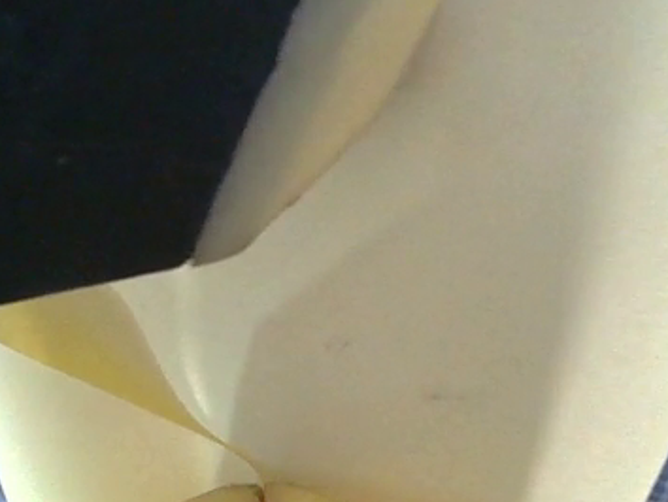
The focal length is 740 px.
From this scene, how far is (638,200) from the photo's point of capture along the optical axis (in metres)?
0.087

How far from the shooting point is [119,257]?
6.1 centimetres

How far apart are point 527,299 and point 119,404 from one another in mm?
56

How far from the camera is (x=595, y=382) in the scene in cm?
8.9

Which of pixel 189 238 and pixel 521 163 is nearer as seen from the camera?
pixel 189 238

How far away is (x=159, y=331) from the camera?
0.099 m

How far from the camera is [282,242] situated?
0.095m

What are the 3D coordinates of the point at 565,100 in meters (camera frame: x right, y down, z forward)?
(0.027, -0.017, 0.088)

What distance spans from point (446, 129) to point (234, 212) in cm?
3.3

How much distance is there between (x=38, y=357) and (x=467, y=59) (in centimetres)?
7.0

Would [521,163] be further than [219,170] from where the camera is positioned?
Yes

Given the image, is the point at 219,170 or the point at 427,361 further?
the point at 427,361

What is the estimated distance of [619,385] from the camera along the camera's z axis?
89 millimetres

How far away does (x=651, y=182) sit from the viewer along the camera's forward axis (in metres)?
0.087

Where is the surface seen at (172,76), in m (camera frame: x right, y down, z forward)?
(-0.012, -0.013, 0.052)

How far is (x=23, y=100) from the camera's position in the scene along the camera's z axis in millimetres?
46

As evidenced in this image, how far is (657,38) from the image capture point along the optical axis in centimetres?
8.6

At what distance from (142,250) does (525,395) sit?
0.051m

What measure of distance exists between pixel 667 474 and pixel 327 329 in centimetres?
4.3

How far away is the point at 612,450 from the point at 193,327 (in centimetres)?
5.3

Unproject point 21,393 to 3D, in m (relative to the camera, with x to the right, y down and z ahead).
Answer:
(-0.045, 0.021, 0.103)
